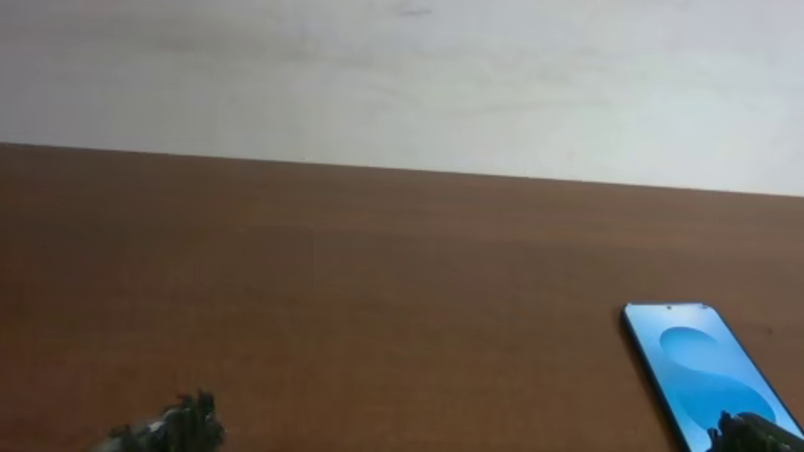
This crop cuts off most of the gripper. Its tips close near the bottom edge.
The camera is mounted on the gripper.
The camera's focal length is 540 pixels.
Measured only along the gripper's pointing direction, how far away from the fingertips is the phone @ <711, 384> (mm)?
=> Approx. 200 millimeters
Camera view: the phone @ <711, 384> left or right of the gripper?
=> Right
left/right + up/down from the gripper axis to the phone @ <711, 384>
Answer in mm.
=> 150 millimeters to the right and 159 millimeters down
